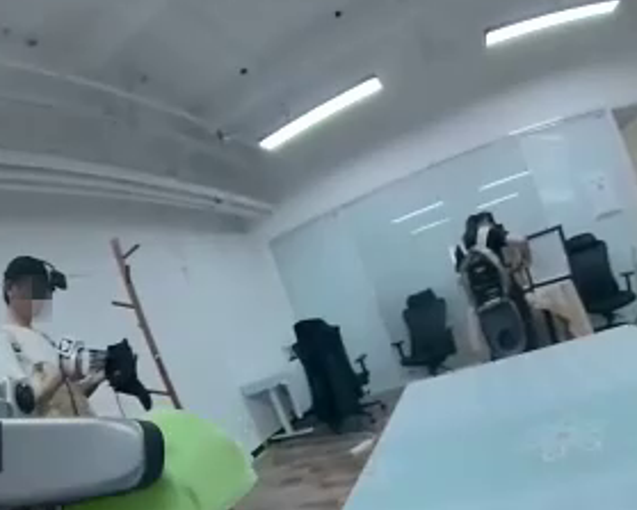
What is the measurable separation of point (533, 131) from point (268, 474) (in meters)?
4.57

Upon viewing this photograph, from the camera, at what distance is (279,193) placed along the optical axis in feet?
15.91

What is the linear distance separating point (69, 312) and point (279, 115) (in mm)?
3108

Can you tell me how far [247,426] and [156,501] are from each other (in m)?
3.62

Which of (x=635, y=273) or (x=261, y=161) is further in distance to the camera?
(x=261, y=161)

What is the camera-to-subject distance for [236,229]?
458.9 cm

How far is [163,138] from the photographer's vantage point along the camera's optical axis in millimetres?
3527

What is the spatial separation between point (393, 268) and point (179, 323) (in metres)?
2.47

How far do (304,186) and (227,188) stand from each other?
980 millimetres

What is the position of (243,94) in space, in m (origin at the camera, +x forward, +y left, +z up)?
(3.855, 0.819, 1.750)

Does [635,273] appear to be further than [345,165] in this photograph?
No

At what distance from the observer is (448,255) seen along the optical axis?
390.4cm

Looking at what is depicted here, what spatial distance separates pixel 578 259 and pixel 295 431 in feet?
11.73

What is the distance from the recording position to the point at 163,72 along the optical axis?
10.595 ft

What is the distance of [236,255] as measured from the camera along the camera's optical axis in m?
4.35

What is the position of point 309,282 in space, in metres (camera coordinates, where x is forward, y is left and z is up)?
(4.585, 0.124, -0.352)

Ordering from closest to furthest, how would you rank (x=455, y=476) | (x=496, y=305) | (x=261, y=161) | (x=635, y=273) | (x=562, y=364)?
(x=455, y=476)
(x=562, y=364)
(x=496, y=305)
(x=635, y=273)
(x=261, y=161)

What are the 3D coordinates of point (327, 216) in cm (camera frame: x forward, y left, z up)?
(455.2, -11.2, 49.6)

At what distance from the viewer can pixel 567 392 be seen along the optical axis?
57.9cm

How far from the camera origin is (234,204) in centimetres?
420.5

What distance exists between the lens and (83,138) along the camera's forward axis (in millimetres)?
2731

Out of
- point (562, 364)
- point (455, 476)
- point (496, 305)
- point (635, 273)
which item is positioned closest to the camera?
point (455, 476)

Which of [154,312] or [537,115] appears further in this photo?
[537,115]
